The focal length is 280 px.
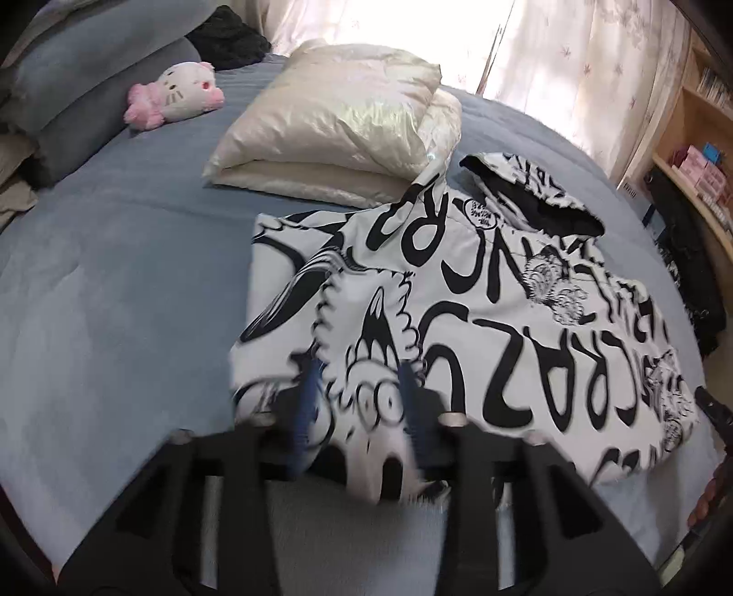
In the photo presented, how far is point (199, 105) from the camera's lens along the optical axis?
473 millimetres

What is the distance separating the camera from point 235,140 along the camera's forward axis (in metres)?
0.292

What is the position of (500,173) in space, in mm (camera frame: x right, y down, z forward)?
(246, -213, 425)

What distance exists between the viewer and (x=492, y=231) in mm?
329

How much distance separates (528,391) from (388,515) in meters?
0.159

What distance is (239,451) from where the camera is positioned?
0.062m

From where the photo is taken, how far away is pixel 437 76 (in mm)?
345

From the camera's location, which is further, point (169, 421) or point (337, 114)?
point (337, 114)

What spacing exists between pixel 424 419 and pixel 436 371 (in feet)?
0.460

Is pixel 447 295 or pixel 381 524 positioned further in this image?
pixel 447 295

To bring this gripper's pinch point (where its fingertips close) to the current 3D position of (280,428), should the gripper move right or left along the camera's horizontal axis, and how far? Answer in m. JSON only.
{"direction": "left", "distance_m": 0.023}

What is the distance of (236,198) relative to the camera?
0.330 meters

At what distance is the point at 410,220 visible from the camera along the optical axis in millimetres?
292

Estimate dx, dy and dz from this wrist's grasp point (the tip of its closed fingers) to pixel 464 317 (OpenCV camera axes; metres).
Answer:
(0.096, -0.013, 0.120)

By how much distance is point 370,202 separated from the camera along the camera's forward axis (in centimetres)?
33.2

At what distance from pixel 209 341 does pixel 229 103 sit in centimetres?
66.4

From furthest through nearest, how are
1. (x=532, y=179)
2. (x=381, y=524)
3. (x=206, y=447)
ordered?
(x=532, y=179), (x=381, y=524), (x=206, y=447)

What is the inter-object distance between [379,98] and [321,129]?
8.9 cm

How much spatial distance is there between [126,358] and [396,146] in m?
0.345

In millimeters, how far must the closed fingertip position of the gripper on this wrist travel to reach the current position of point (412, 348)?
102

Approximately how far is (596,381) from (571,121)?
4.987 ft

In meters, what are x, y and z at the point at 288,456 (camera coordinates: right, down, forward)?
(-0.020, 0.045, 0.067)

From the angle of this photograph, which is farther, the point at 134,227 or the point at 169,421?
the point at 134,227

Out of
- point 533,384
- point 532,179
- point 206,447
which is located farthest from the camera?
point 532,179

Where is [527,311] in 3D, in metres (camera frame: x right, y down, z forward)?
(0.180, 0.019, 0.269)

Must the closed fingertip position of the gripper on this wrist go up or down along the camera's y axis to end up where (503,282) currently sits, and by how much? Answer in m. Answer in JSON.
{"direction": "up", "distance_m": 0.048}

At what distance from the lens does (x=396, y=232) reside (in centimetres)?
27.8
